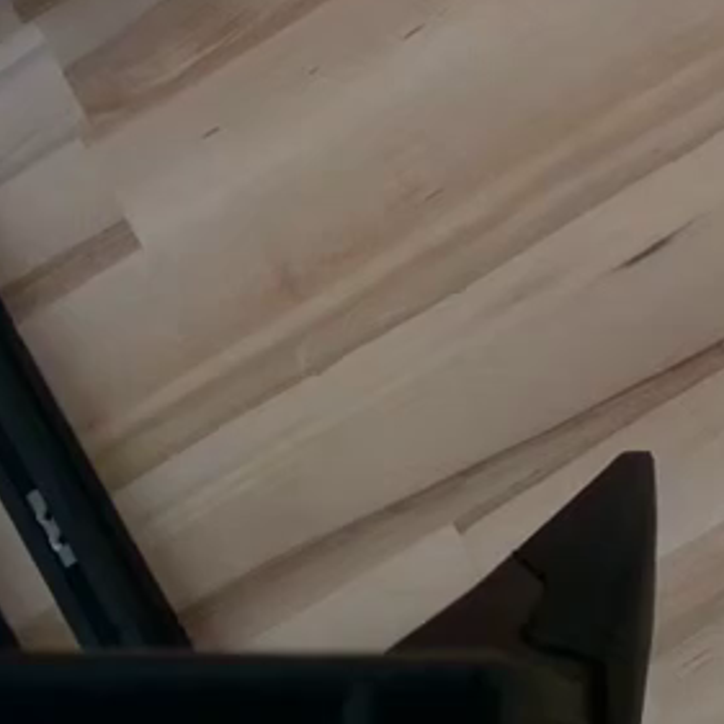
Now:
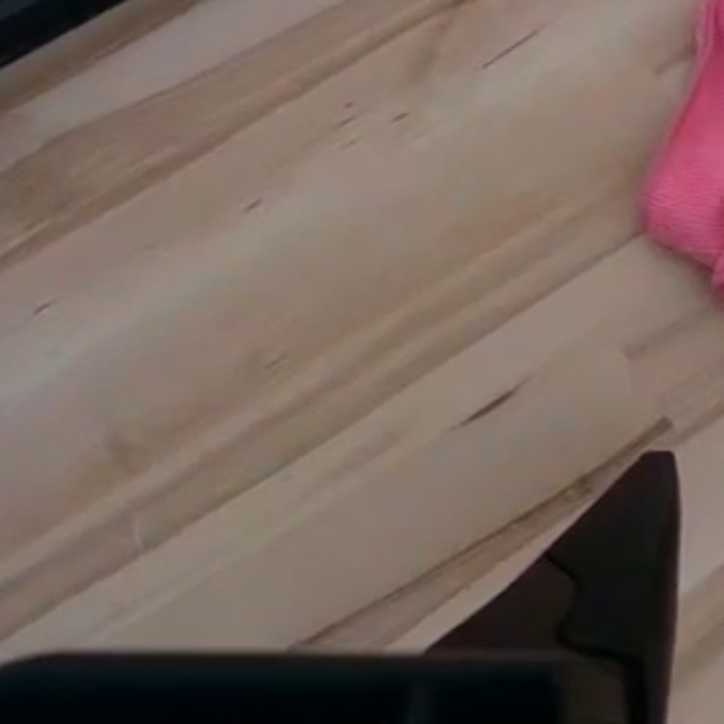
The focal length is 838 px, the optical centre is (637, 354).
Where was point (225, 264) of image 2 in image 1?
[386, 92]
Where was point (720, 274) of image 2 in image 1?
out of view
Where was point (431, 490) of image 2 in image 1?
[587, 333]
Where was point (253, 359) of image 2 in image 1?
[413, 191]
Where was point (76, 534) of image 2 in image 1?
[246, 355]
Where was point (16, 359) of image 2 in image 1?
[189, 182]
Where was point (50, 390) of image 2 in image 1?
[220, 214]
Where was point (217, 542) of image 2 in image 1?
[377, 371]
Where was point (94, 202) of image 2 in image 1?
[258, 25]
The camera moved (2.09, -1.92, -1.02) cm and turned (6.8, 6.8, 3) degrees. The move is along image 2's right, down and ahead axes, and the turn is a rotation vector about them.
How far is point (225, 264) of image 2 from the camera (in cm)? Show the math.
In image 1: (386, 92)
Lens distortion: small
Without the rotation = (386, 92) rotated by (-6.8, -6.8, -3) degrees = (271, 205)
Shift in y = 205 − 264 = -59 px
Pixels from centre = 205 − 354 = -149 px
Depth = (focal length × move down − pixels from centre × move ahead) ÷ shift = (838 × (-1.92) − (-149) × (-1.02)) ÷ (-59) = (-1608.96 − 151.98) ÷ (-59) = -1760.94 ÷ (-59) = 29.8 cm
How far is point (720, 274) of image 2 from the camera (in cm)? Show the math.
In image 1: out of view, so can't triangulate
Depth by eye ≈ 28.5 cm
